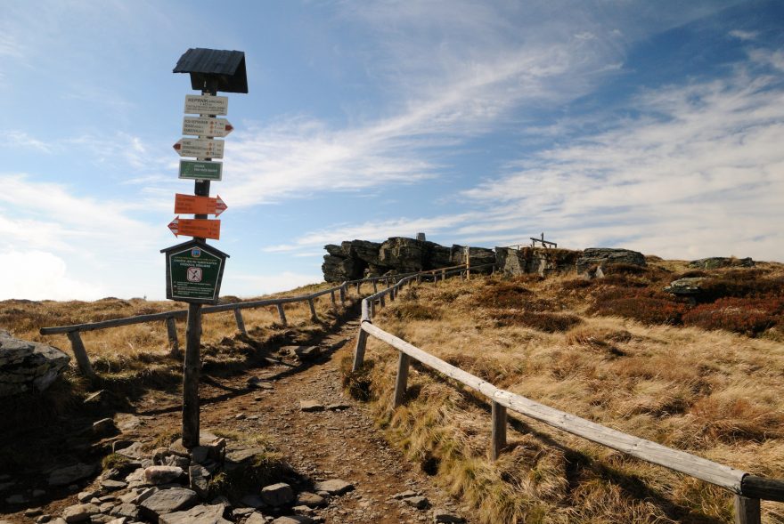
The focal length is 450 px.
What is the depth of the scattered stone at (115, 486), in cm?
559.8
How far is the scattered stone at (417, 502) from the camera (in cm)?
568.8
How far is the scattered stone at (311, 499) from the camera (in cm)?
569.9
